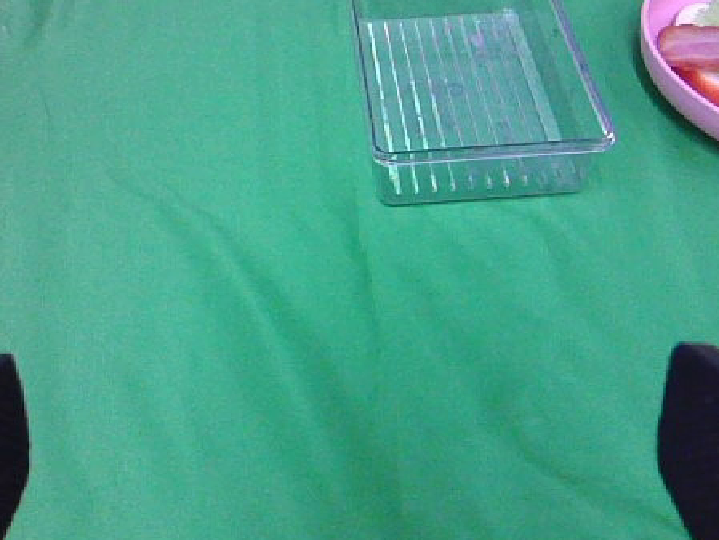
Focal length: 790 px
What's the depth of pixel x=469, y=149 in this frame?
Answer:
Roughly 43.3 centimeters.
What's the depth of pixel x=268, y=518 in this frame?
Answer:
Roughly 36.0 centimeters.
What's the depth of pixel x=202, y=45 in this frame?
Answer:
Roughly 54.1 centimeters.
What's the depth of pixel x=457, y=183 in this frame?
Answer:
Roughly 45.9 centimeters.
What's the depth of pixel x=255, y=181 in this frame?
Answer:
Roughly 47.0 centimeters.
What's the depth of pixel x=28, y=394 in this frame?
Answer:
Roughly 39.1 centimeters.
